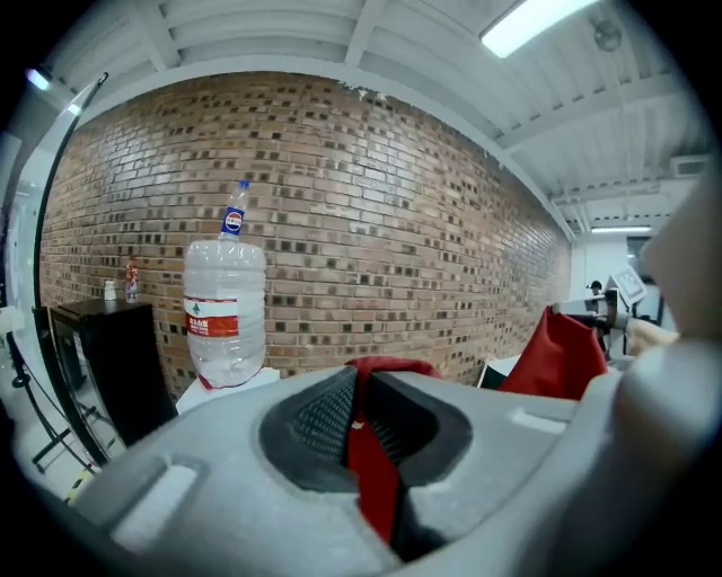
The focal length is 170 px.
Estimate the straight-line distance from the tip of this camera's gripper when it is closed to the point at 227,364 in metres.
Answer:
0.523

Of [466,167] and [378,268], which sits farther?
[466,167]

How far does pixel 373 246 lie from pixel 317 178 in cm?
42.8

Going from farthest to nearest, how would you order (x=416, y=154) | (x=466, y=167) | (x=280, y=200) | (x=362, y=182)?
(x=466, y=167)
(x=416, y=154)
(x=362, y=182)
(x=280, y=200)

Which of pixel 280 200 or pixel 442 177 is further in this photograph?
pixel 442 177

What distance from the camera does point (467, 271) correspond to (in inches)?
41.58

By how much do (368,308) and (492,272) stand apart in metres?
1.070

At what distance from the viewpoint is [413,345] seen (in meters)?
0.960

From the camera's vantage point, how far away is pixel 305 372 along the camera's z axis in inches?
30.44

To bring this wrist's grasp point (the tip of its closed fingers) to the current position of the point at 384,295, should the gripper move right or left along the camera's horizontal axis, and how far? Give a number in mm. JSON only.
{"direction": "right", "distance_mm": 111}

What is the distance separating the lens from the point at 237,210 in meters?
0.427

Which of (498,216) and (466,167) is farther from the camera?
(498,216)

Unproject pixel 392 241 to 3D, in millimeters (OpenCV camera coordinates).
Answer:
(160, -223, 861)

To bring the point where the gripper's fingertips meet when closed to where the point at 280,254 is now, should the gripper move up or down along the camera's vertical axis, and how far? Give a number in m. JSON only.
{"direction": "up", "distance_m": 0.187}

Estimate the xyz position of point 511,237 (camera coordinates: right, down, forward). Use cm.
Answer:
(138.4, -43.6, 124.0)

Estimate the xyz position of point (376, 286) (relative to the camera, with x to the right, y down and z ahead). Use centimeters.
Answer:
(7.6, 1.2, 85.4)

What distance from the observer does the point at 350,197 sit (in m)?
0.776

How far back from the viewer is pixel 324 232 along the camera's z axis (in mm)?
754

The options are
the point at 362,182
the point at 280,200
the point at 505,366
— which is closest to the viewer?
the point at 280,200

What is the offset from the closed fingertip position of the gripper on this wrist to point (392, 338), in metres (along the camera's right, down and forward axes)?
(0.163, 0.247, 0.799)

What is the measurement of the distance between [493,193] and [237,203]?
68.29 inches

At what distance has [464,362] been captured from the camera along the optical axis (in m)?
1.132

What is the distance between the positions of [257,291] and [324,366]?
53.5 centimetres

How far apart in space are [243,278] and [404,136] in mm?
1150

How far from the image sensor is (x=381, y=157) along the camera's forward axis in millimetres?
806

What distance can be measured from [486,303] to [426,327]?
24.45 inches

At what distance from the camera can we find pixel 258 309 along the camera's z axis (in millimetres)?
479
